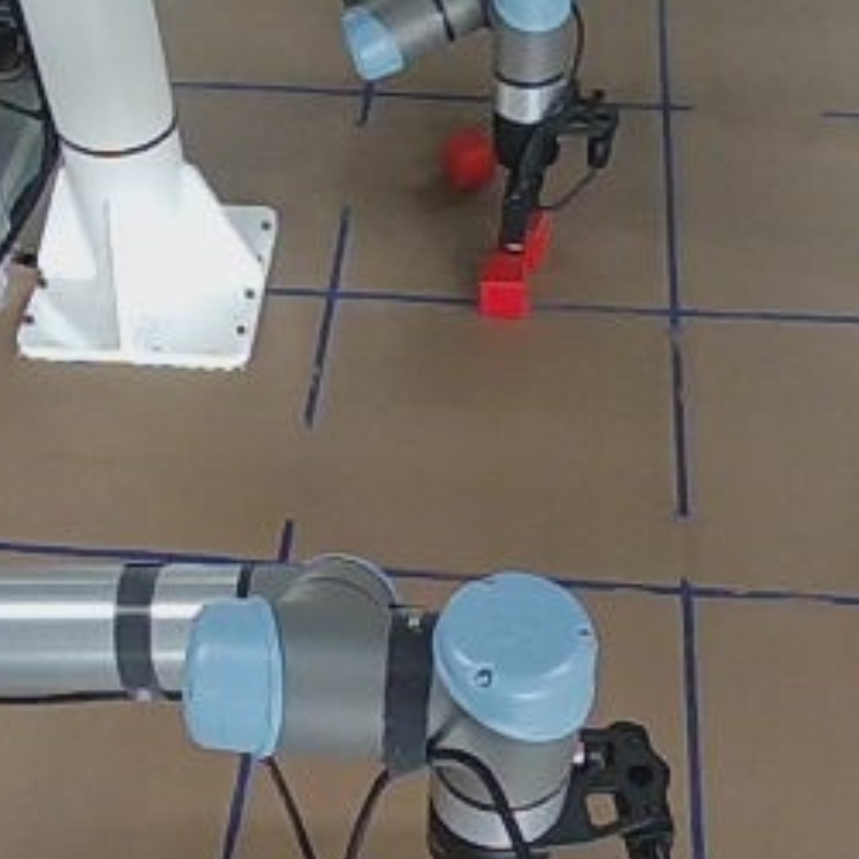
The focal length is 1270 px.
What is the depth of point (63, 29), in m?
1.172
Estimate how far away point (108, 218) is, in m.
1.337
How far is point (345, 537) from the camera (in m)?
1.275
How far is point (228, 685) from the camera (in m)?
0.590
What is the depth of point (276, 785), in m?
1.120
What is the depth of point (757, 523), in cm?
128.6
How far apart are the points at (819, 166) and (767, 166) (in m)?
0.067
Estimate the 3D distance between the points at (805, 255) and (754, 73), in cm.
38.1
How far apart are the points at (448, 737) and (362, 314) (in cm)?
96.2
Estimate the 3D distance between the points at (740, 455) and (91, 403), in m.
0.703
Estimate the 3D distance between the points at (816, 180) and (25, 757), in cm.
118.6
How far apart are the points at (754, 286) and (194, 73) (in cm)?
82.5
